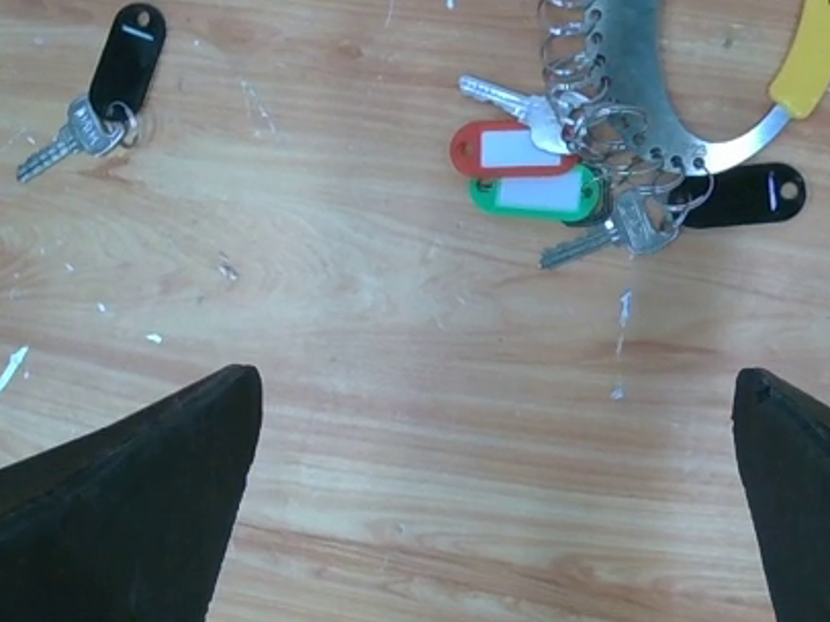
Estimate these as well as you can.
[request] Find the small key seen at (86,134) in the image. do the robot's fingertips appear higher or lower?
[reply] lower
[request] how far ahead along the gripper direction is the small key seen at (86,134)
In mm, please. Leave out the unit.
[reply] 172
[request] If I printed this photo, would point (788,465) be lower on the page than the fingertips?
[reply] yes
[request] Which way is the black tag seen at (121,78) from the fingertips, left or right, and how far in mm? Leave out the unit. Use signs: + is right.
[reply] -156
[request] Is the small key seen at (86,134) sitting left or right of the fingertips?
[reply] left
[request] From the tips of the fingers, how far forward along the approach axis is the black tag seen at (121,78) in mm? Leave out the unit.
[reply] 186
